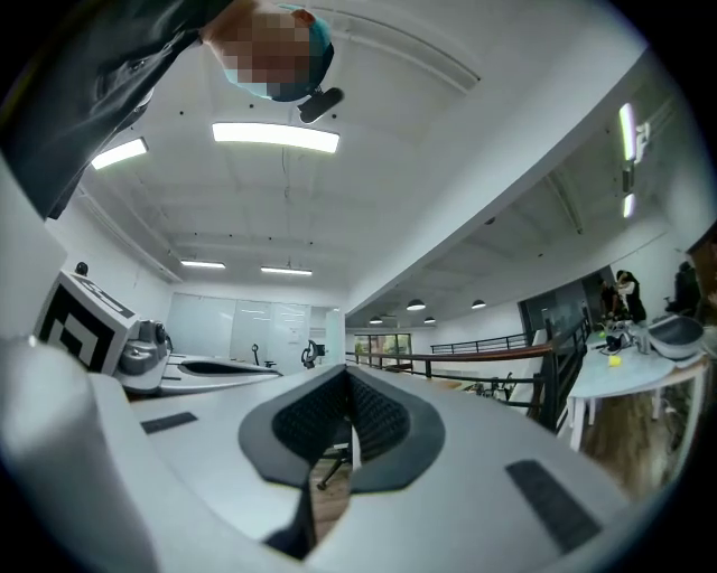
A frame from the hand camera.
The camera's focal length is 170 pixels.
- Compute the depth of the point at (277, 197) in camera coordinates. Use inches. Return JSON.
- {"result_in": 108.2}
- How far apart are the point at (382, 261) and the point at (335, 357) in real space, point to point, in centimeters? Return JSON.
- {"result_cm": 332.6}
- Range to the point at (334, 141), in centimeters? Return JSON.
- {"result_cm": 124.8}
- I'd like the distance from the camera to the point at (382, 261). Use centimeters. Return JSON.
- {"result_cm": 304.9}
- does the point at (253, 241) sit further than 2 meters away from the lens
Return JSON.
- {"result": true}
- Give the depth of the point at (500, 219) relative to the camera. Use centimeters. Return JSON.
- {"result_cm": 298.6}
